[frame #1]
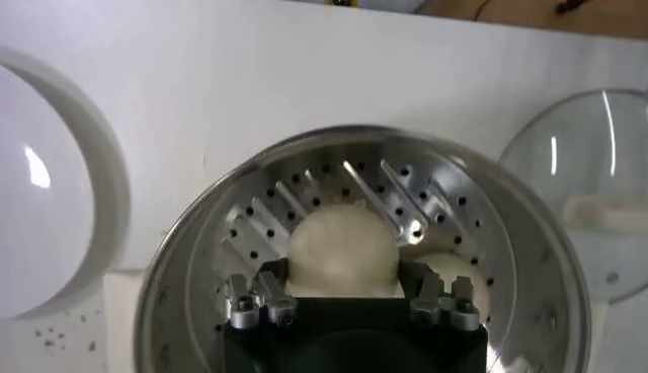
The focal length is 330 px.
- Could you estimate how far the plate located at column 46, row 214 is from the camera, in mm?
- approx. 399 millimetres
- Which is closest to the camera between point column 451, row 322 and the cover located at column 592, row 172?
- point column 451, row 322
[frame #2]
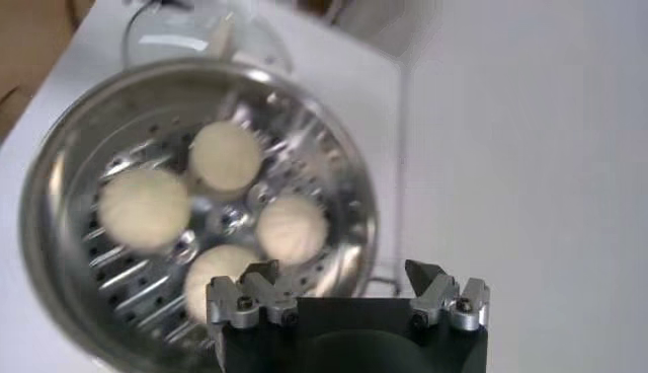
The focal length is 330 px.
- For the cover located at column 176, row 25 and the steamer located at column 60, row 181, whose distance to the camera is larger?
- the cover
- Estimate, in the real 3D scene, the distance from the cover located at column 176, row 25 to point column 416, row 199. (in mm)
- approx. 529 millimetres
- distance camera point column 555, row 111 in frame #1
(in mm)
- approx. 405 millimetres
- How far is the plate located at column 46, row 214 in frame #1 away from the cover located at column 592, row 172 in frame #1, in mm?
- approx. 684 millimetres
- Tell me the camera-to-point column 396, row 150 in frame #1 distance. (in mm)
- approx. 262 millimetres
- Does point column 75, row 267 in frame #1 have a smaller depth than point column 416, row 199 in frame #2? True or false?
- true
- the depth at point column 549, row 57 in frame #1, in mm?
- approx. 396 millimetres
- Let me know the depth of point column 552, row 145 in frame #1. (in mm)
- approx. 412 millimetres
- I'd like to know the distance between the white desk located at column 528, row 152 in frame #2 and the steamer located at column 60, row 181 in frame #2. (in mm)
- approx. 503 millimetres
